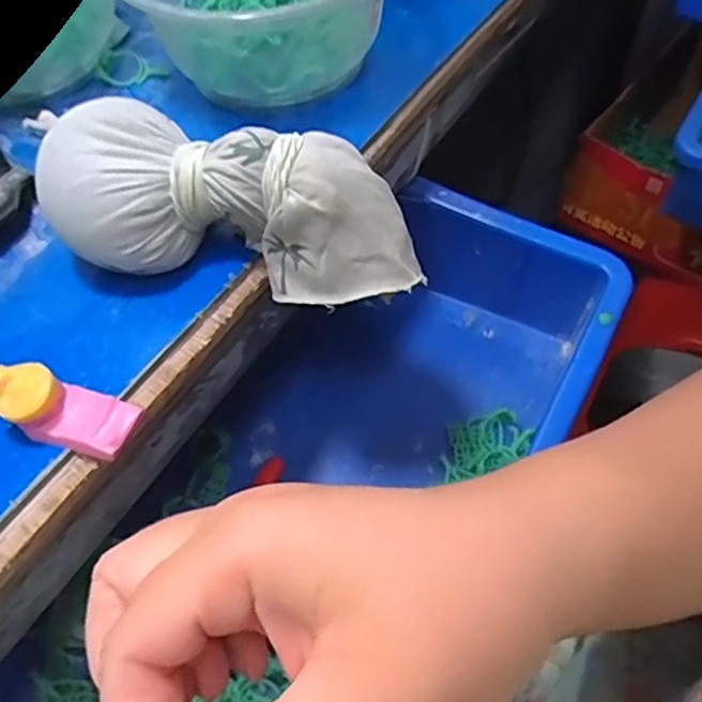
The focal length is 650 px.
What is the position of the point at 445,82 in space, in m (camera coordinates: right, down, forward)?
(0.049, -0.140, 0.338)

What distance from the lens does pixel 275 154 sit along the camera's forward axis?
234 millimetres

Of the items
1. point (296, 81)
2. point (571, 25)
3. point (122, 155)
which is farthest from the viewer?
point (571, 25)

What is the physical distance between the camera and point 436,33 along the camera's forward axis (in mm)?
350

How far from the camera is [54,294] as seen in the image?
258mm

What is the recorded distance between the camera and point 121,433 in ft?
0.715

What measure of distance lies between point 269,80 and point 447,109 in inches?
4.49

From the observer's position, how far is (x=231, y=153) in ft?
0.766

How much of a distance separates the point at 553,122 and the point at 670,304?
487 millimetres

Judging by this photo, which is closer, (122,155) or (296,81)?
(122,155)

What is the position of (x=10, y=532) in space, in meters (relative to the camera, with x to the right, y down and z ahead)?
(-0.108, 0.058, 0.206)

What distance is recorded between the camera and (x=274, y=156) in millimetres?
234

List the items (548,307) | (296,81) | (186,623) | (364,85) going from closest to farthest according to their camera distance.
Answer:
(186,623)
(296,81)
(364,85)
(548,307)

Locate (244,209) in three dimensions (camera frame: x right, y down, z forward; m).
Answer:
(-0.039, -0.052, 0.240)

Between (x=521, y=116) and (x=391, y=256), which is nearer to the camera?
(x=391, y=256)

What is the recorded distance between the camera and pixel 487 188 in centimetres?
119.5

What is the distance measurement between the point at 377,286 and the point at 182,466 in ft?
0.525

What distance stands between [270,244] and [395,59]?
15.8 cm

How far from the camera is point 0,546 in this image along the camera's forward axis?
0.669 feet

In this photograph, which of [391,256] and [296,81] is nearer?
[391,256]

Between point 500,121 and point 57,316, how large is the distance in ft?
3.094

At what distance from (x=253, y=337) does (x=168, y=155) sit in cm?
8.5

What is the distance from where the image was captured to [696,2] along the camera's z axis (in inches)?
20.19
